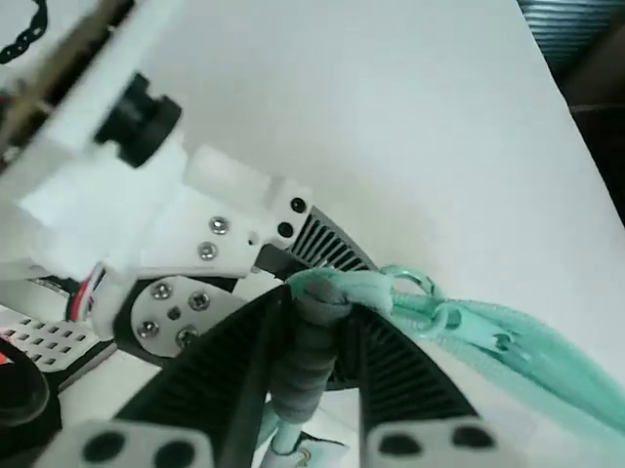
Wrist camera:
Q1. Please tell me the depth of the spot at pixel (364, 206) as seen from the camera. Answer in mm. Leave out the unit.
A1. 392

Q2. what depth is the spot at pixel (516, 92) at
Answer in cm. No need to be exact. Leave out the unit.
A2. 48

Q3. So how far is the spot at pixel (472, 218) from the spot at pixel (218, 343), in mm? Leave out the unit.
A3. 358

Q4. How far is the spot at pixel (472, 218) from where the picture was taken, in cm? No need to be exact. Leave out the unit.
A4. 42

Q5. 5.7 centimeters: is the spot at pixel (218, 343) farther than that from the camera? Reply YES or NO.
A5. YES

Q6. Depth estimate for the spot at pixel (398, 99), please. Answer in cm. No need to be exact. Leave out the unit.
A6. 43

